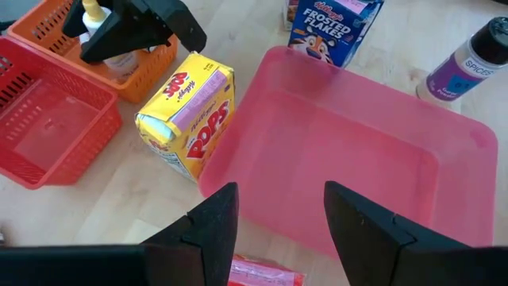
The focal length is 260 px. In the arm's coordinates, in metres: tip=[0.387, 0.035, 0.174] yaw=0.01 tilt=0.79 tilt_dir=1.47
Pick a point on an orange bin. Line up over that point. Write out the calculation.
Orange bin: pixel (36, 28)
Where the gripper would land: (248, 234)
Gap right in the image ≈ -0.250 m
Gap up in the image ≈ 0.217 m
Image right, in the arm's axes = (cos(yaw), sin(yaw)) = (cos(0.01), sin(0.01)) = (1.000, 0.010)
Image up, in the arm's axes = (-sin(yaw), cos(yaw)) = (-0.010, 1.000)
Move = gap right × image right + gap up × image up = -0.250 × (1.000, 0.010) + 0.217 × (-0.010, 1.000) = (-0.252, 0.214) m
Target = tip + move = (0.387, 0.035) + (-0.252, 0.214) = (0.135, 0.249) m
Distance to move = √((-0.252)² + 0.214²) = 0.331 m
Lined up before moving (within 0.02 m)? 0.331 ≥ 0.02, so no
